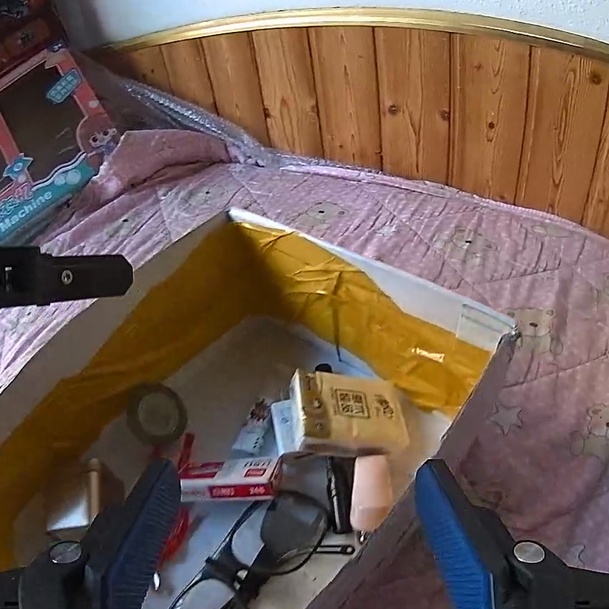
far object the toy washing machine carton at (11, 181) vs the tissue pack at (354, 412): The toy washing machine carton.
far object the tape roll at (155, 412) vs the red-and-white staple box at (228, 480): The tape roll.
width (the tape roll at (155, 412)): 5cm.
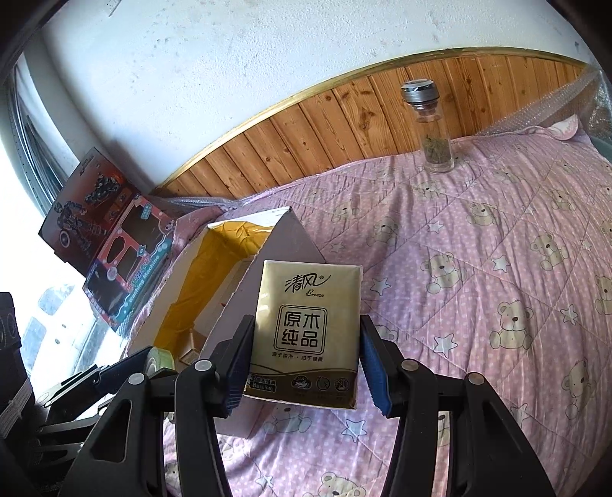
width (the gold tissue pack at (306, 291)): 5cm.
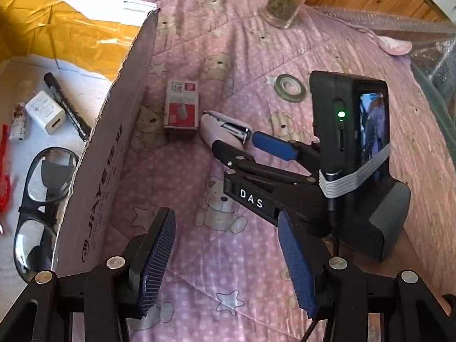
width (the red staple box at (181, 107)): 4cm.
